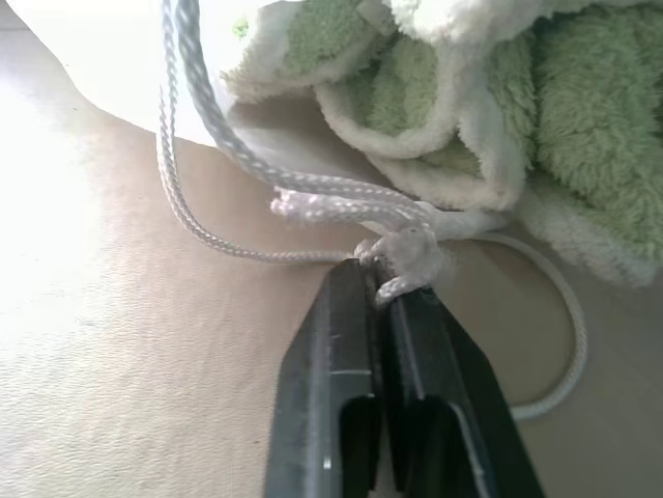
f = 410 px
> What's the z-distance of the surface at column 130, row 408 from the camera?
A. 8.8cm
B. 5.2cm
A
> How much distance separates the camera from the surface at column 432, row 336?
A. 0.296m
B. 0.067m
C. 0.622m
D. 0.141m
B
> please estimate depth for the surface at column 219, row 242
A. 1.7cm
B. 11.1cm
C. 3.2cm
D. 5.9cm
B
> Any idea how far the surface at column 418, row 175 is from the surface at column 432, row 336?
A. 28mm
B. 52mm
B
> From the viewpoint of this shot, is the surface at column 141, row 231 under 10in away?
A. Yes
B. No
A
